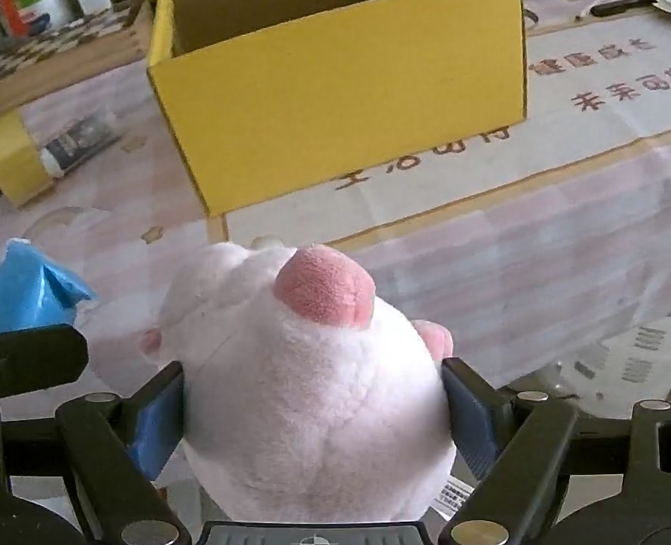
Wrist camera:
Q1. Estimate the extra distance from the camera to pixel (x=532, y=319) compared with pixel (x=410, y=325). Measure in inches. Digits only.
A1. 10.2

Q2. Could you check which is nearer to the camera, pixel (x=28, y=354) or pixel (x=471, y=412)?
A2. pixel (x=471, y=412)

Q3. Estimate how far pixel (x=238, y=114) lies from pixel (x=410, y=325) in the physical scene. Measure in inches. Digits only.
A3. 9.7

